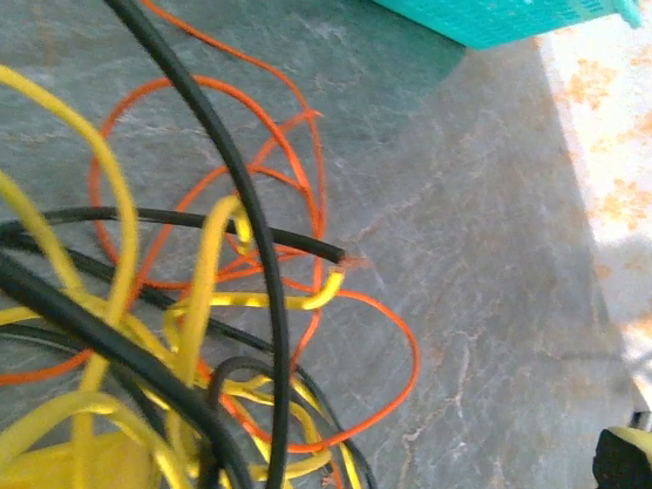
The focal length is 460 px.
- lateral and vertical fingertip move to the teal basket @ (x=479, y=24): right 0.069 metres, up 0.093 metres
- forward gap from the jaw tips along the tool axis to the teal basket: 0.265 metres
